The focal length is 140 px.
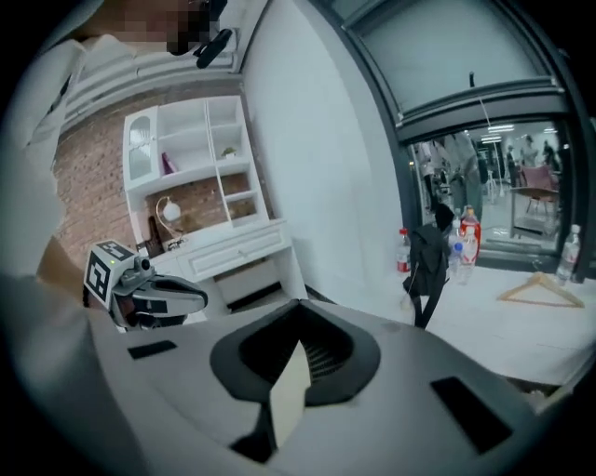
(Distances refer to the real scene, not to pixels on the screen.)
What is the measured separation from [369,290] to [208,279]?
3.770ft

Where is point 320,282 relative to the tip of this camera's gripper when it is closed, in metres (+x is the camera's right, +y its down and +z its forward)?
(0.175, 0.336, 0.946)

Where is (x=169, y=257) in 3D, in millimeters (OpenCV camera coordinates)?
(-635, 128, 546)

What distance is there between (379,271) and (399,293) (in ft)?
0.42

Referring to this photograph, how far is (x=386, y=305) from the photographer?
1.820 ft

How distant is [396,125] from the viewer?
51.7 cm

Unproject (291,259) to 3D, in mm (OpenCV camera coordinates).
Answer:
(-55, 187, 937)

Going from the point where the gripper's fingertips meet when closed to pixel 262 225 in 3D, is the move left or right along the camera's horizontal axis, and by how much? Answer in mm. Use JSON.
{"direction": "left", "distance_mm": 203}

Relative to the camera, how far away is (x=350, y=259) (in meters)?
0.70

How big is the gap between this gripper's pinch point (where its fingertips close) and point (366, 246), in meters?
0.57

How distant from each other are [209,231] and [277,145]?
0.91 meters

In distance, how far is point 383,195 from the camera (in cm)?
50.1

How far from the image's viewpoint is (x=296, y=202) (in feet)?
3.34

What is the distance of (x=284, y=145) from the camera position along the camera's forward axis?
91.8cm

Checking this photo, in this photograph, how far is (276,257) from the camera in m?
1.31

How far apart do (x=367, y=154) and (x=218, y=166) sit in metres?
1.04

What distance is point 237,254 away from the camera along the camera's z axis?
28.11 inches

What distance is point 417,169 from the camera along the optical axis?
23.78 inches

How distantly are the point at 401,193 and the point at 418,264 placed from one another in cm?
35.7

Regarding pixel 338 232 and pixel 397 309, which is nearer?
pixel 397 309

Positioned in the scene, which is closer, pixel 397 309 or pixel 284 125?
pixel 397 309

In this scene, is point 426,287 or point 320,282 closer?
point 426,287

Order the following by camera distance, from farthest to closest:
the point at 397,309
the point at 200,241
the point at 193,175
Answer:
the point at 193,175 > the point at 200,241 > the point at 397,309

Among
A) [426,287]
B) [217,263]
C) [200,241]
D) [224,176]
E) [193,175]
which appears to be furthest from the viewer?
[224,176]

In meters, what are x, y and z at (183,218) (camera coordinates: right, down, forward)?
(-1.078, -0.123, 1.105)

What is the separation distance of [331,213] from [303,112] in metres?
0.60

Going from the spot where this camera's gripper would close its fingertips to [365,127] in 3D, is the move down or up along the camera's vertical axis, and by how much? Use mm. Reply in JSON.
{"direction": "up", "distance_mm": 457}
